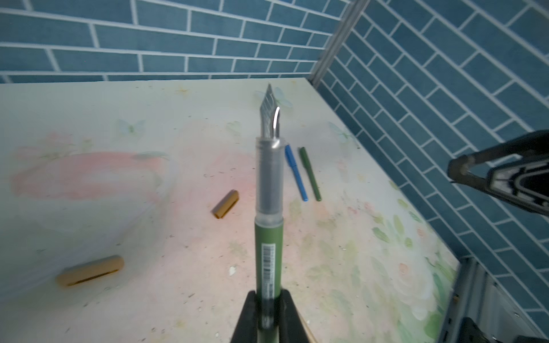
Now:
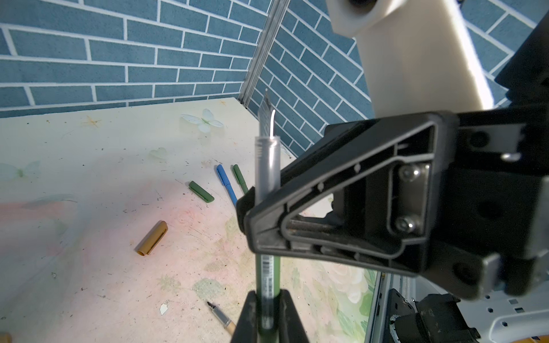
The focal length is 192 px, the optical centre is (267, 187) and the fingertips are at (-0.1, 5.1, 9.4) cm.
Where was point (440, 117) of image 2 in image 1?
out of view
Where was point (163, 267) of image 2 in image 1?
[233, 233]
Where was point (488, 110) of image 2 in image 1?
out of view
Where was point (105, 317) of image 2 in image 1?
[187, 264]
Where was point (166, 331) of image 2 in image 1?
[233, 292]
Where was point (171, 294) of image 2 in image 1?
[239, 259]
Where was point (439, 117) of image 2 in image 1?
out of view
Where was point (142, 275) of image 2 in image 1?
[216, 236]
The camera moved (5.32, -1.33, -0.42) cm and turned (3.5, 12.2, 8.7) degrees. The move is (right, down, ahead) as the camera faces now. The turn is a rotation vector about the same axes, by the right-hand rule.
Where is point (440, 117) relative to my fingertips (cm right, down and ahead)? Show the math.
In image 1: out of view, so can't triangulate
Depth ≈ 7.9 cm
Right of the camera ≈ 7.2 cm
Down from the camera ≈ -2.7 cm
Offset = (right, down, depth) - fingertips = (7.2, -2.7, 7.9) - (-0.1, 5.1, 9.4) = (7.3, -7.8, -1.5) cm
Between the fingers? no
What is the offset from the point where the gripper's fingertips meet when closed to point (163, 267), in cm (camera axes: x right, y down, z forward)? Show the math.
In image 1: (233, 233)
Lens distortion: small
Without the rotation = (233, 233) rotated by (-3.5, -12.2, -8.7) degrees = (197, 257)
Shift in x = 197 - 163 = 34 px
Pixels from centre = 197 - 267 = -70 px
Depth = (focal length · move right - pixels from centre · move ahead) / shift = (192 · 5.32 - (-70) · (-0.42)) / 34 = (1021.44 - 29.4) / 34 = 992.04 / 34 = 29.2 cm
Right of the camera ≈ -15.8 cm
Down from the camera ≈ 11.2 cm
Offset = (right, down, depth) - fingertips = (-15.8, 11.2, 29.2) - (-0.1, 5.1, 9.4) = (-15.7, 6.1, 19.8) cm
Between the fingers? no
